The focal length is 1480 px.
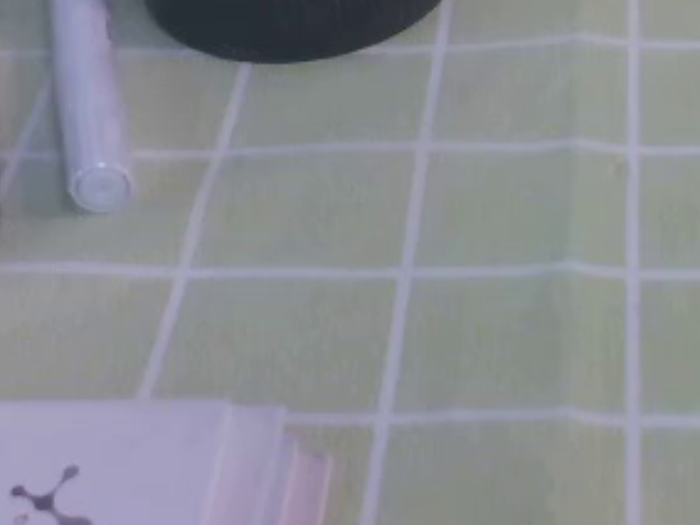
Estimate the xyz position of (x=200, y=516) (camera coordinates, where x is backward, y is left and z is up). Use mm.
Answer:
(-255, 25, -43)

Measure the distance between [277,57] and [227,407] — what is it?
122 mm

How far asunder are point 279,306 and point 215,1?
0.09m

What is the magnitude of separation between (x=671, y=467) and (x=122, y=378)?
4.29 inches

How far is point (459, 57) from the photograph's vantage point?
1.184 ft

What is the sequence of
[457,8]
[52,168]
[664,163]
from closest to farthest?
[664,163]
[52,168]
[457,8]

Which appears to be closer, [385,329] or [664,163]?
[385,329]

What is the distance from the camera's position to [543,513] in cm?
26.0

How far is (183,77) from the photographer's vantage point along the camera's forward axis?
1.212 feet

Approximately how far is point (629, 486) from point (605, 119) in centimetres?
10.5

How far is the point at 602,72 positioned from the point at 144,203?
110 mm

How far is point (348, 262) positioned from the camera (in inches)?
12.37

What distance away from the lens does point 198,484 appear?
26.0cm

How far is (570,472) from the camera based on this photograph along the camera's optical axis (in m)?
0.27

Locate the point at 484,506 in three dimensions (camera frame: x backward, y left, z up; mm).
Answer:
(-264, -24, -44)

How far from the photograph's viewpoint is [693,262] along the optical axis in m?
0.30

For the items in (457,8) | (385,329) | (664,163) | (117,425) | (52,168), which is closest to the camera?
(117,425)

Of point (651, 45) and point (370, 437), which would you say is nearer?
point (370, 437)

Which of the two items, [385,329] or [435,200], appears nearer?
[385,329]

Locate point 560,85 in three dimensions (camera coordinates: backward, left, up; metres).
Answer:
(-0.348, -0.049, 0.042)

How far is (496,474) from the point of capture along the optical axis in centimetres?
26.8

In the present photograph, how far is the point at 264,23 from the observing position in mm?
362

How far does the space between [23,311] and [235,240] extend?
0.150ft
